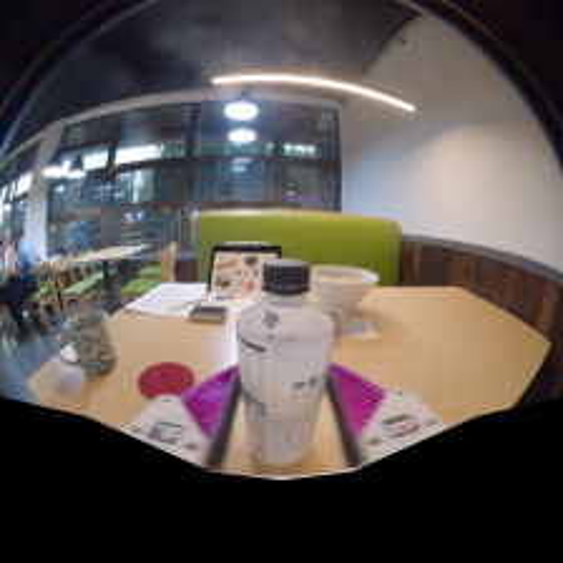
distance camera the surface at (197, 111)
Answer in m. Use a full sentence. Relative to the camera, the surface at (197, 111) sits at a depth of 2.26 m.
Tell me the distance from the camera to the surface at (237, 179). Answer in m. Use a full sentence. Relative to the camera, the surface at (237, 179) sits at a depth of 2.71 m.
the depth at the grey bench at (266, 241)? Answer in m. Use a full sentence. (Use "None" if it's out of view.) None
Can you see a green upholstered bench? Yep
Locate a light wooden table with one point. (Use "None" if it's out of view.) (428, 322)
